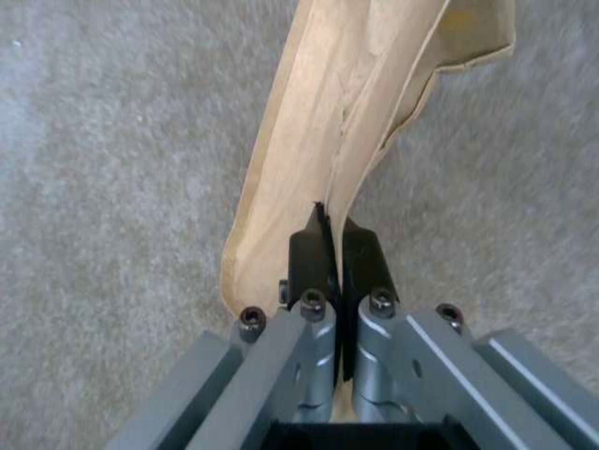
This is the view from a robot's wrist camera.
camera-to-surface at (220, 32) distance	0.279 m
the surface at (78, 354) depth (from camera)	0.311 m
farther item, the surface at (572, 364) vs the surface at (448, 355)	The surface at (572, 364)
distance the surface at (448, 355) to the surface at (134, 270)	0.300 m
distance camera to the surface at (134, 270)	0.297 m
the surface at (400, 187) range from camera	0.230 m
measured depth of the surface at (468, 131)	0.218 m
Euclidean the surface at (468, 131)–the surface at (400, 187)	0.055 m
